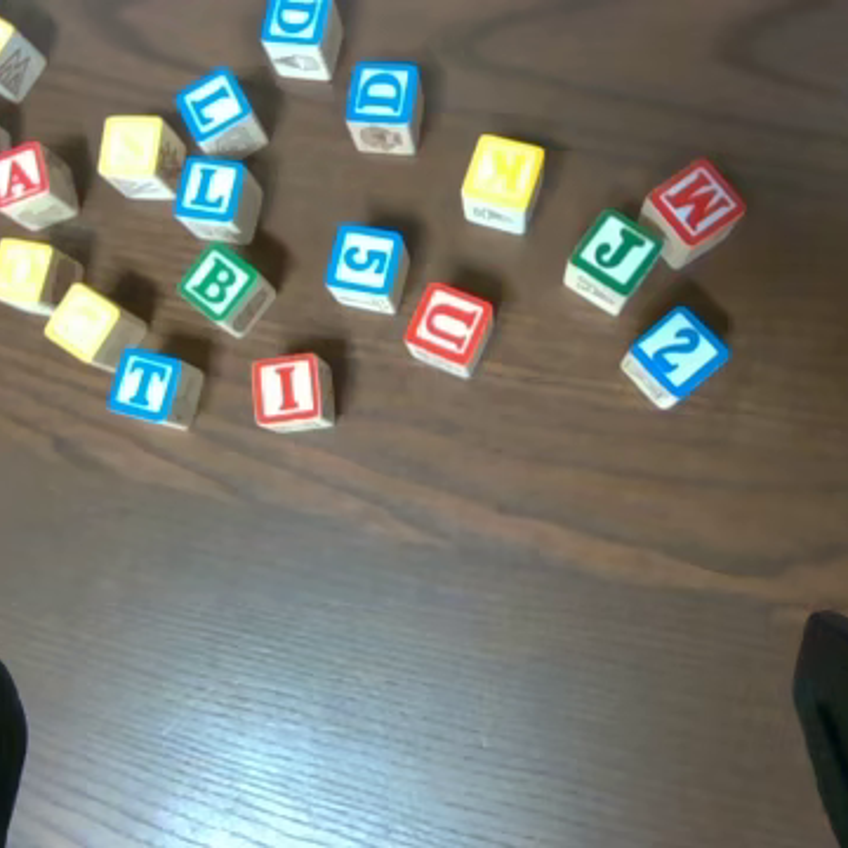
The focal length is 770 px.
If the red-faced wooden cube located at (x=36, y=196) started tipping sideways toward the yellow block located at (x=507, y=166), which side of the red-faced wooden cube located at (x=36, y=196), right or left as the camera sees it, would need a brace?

right

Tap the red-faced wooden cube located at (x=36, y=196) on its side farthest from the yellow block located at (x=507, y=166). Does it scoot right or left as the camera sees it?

right

